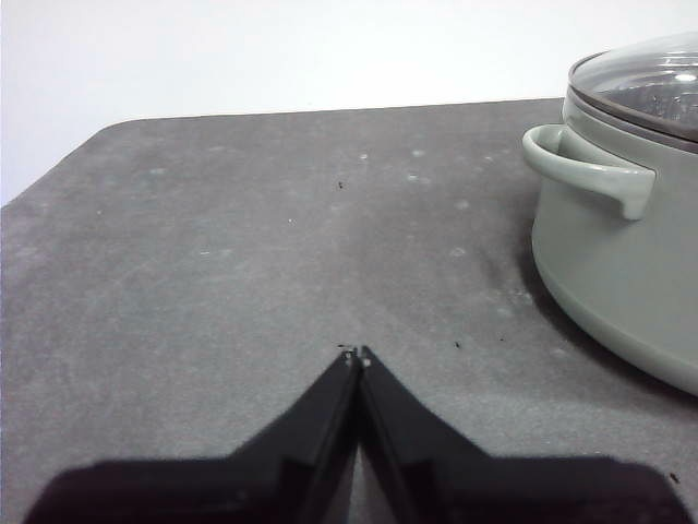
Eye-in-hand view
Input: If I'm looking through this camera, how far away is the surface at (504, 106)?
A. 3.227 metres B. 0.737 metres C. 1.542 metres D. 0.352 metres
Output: B
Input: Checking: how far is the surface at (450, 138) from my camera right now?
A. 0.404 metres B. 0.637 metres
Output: B
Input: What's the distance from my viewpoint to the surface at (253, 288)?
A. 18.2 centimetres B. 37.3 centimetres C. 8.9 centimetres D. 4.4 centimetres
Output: B
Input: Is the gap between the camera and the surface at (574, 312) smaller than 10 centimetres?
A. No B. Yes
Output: A
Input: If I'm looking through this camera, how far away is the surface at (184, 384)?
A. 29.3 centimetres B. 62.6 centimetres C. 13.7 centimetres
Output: A
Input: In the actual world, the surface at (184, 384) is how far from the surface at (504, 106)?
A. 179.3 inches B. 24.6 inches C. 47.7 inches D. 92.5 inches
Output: B
